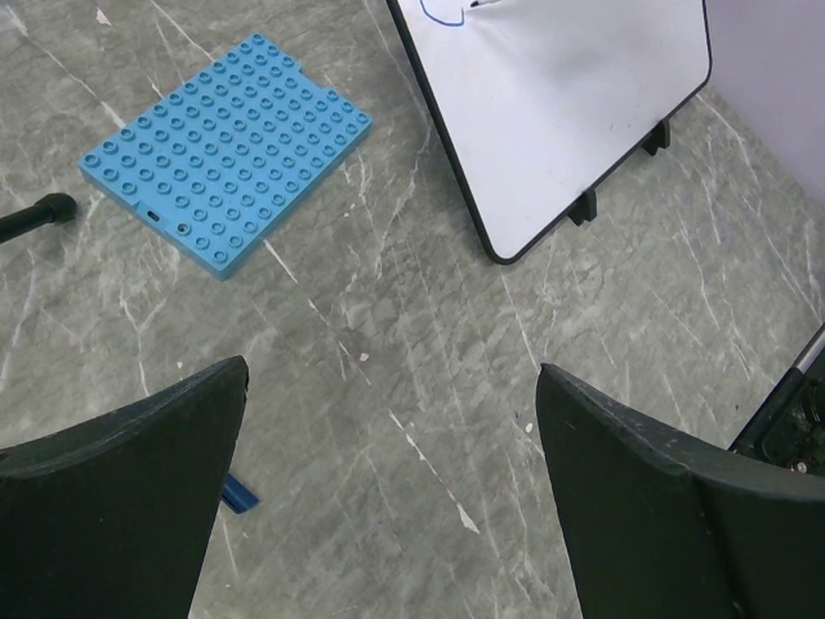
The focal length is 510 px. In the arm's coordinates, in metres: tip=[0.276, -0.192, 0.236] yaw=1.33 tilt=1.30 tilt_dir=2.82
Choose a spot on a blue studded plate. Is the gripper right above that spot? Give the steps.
Blue studded plate: pixel (213, 164)
Going straight down, the gripper lands at: (311, 462)
Offset right in the picture ≈ -0.096 m
Offset up in the picture ≈ 0.208 m
Picture right, in the arm's axes = (cos(yaw), sin(yaw)) = (cos(1.33), sin(1.33)) = (0.238, 0.971)
Picture up, in the arm's axes = (-sin(yaw), cos(yaw)) = (-0.971, 0.238)
Move = offset right * picture right + offset up * picture up = -0.096 * (0.238, 0.971) + 0.208 * (-0.971, 0.238) = (-0.225, -0.044) m
New position = tip + move = (0.276, -0.192) + (-0.225, -0.044) = (0.051, -0.236) m
Distance to move = sqrt((-0.225)^2 + (-0.044)^2) = 0.229 m
Lined up (within 0.02 m)? 0.229 >= 0.02, so no
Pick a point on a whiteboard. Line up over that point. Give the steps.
Whiteboard: pixel (543, 89)
Going straight down, the gripper lands at: (311, 462)
Offset right in the picture ≈ 0.153 m
Offset up in the picture ≈ 0.296 m
Picture right, in the arm's axes = (cos(yaw), sin(yaw)) = (cos(1.33), sin(1.33)) = (0.238, 0.971)
Picture up, in the arm's axes = (-sin(yaw), cos(yaw)) = (-0.971, 0.238)
Move = offset right * picture right + offset up * picture up = 0.153 * (0.238, 0.971) + 0.296 * (-0.971, 0.238) = (-0.251, 0.219) m
New position = tip + move = (0.276, -0.192) + (-0.251, 0.219) = (0.025, 0.027) m
Distance to move = sqrt((-0.251)^2 + 0.219^2) = 0.333 m
Lined up already (within 0.02 m)? 0.333 >= 0.02, so no
